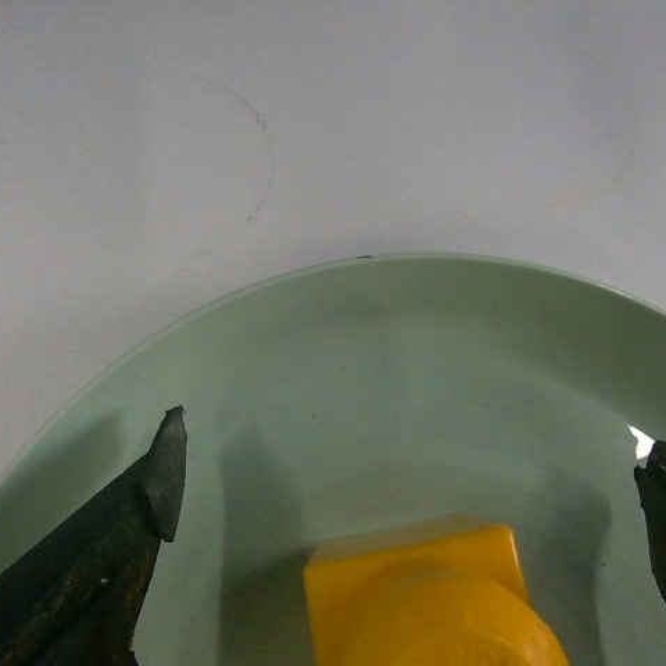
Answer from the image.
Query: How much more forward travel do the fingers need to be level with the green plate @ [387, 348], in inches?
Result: Still 1.1 in.
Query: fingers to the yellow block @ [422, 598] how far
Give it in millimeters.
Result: I estimate 27 mm.
